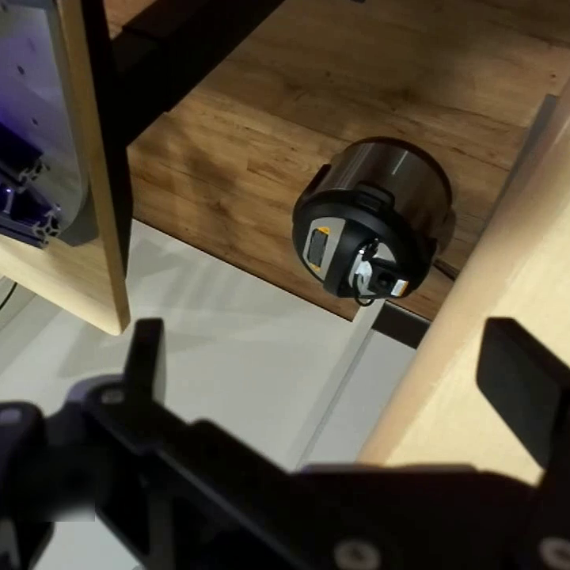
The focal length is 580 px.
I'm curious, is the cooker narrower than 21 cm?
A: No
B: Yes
A
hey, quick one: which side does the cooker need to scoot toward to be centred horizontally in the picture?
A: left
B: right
A
